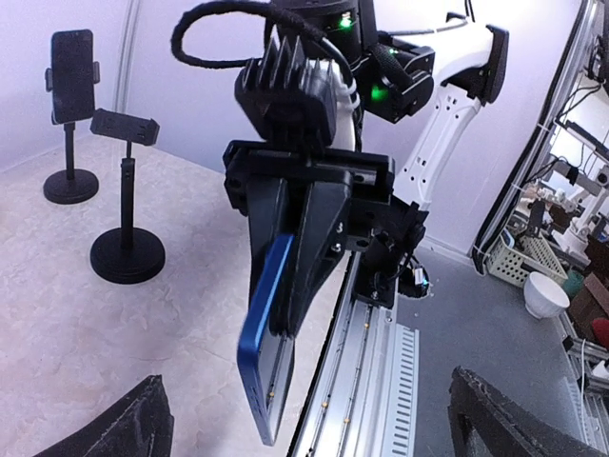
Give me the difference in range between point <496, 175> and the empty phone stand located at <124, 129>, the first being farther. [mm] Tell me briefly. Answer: Roughly 350 mm.
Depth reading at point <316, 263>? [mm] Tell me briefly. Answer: Maybe 160 mm.
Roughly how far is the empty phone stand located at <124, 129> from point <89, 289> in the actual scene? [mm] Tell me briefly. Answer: Somewhere around 210 mm.
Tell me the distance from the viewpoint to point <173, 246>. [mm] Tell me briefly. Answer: Maybe 491 mm.
